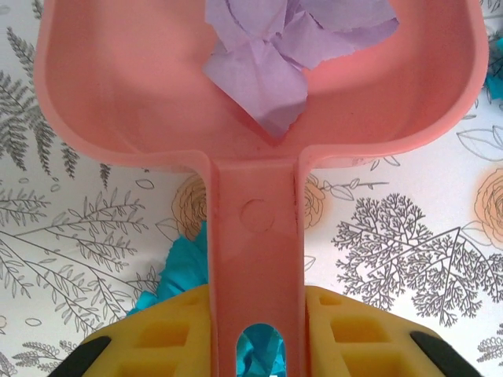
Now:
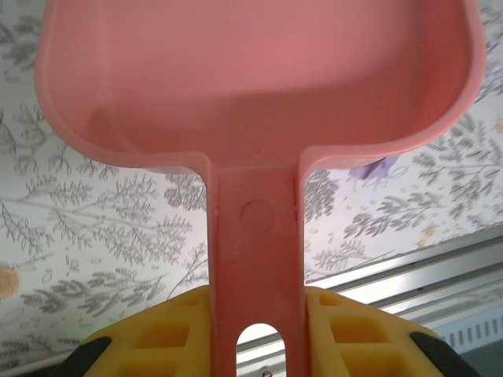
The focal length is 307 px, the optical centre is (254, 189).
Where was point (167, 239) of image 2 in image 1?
out of view
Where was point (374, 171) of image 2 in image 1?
out of view
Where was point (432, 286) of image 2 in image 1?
out of view
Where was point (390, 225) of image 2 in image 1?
out of view
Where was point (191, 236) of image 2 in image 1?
out of view
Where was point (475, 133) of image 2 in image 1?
out of view
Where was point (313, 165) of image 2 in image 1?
moved
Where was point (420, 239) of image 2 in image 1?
out of view
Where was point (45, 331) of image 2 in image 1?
out of view
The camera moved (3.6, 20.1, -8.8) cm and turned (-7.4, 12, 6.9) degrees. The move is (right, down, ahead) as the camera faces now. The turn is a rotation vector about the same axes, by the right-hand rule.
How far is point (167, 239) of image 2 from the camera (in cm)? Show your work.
Same point in image 1: out of view, so can't triangulate
Depth ~ 26.1 cm
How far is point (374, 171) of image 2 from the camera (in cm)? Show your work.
Same point in image 1: out of view, so can't triangulate
Depth ~ 28.9 cm
